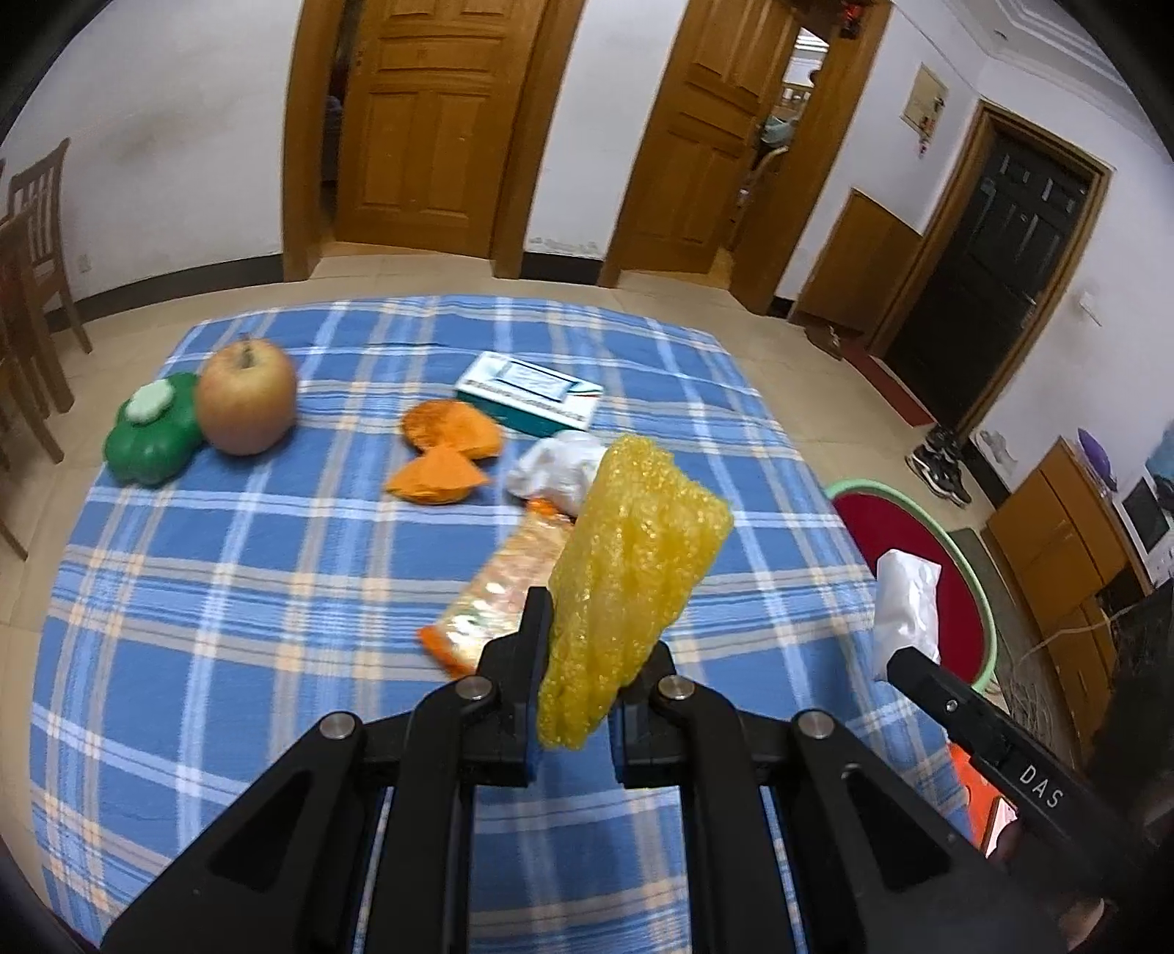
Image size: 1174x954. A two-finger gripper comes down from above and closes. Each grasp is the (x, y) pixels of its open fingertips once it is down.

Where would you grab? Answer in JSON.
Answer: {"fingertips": [[399, 415], [473, 511]]}

